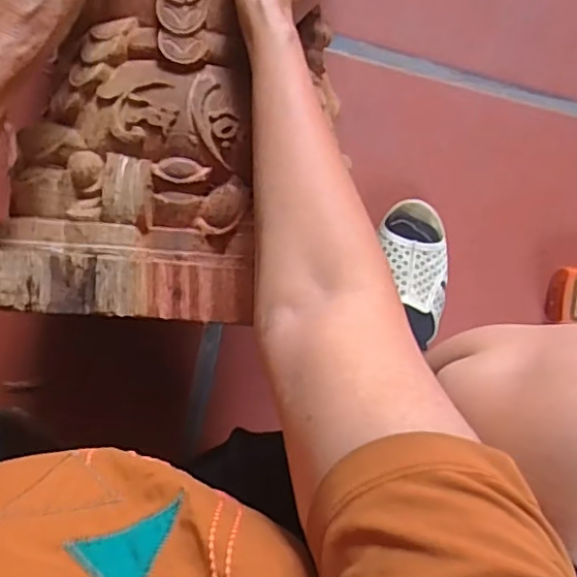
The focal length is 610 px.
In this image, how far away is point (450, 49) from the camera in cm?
69.4

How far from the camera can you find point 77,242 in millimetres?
444

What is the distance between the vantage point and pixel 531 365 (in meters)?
0.26

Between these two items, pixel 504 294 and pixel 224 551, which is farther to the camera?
pixel 504 294

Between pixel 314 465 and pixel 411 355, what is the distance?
0.07 metres

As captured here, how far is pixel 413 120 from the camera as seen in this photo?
2.178ft

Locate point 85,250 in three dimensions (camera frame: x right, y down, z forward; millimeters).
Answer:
(-144, -26, 440)

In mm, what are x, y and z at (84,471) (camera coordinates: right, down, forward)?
(-120, 108, 358)

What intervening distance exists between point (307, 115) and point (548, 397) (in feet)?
0.71

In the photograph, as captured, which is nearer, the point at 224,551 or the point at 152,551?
the point at 224,551

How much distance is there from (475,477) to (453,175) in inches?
20.08

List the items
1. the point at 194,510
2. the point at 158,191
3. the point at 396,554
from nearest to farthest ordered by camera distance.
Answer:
the point at 396,554, the point at 194,510, the point at 158,191

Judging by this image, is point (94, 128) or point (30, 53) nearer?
point (30, 53)

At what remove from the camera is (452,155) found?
2.213ft

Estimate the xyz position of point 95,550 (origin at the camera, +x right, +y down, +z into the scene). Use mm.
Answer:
(-100, 136, 312)

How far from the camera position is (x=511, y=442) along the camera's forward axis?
0.24 m

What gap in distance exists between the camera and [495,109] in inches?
26.66

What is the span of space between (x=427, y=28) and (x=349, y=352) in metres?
0.54

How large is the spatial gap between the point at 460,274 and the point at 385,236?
0.11 m

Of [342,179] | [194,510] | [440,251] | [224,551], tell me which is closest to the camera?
[224,551]

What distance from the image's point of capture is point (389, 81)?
0.66 meters

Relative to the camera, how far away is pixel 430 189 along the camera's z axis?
0.67m

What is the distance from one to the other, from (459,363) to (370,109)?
425 mm
